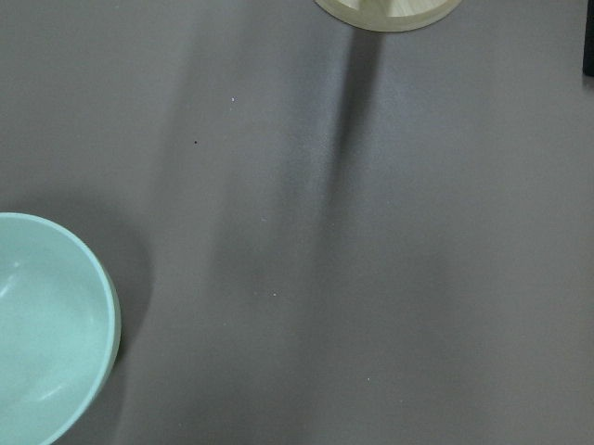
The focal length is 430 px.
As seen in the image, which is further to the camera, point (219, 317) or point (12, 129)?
point (12, 129)

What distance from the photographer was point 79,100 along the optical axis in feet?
1.061

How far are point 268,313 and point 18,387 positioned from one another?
16.5 centimetres

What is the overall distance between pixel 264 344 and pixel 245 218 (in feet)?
0.289

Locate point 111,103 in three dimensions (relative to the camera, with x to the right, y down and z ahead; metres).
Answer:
(-0.140, -0.089, 0.323)

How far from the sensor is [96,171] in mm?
312

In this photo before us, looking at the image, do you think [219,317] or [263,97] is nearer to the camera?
[219,317]

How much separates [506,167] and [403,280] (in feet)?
0.383

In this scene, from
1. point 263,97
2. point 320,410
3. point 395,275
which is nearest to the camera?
point 320,410

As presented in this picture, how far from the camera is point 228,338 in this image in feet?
0.945

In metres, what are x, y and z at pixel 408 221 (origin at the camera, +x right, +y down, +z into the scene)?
(0.080, 0.000, 0.309)

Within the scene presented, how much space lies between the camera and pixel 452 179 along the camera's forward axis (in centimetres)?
31.6

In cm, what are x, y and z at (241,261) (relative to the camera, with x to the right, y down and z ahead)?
(-3.9, 2.9, 29.9)

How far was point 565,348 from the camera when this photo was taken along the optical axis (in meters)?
0.291

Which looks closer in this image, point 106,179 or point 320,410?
point 320,410

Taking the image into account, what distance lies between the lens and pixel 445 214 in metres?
0.310

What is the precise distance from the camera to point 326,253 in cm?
30.2

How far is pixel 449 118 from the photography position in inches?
12.86

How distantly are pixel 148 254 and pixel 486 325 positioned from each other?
0.783ft

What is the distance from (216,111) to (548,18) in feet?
0.914

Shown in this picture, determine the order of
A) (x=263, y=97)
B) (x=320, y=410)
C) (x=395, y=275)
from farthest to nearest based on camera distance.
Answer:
(x=263, y=97) > (x=395, y=275) > (x=320, y=410)

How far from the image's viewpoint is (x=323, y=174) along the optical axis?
0.315 meters

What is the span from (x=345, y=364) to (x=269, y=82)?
215 millimetres
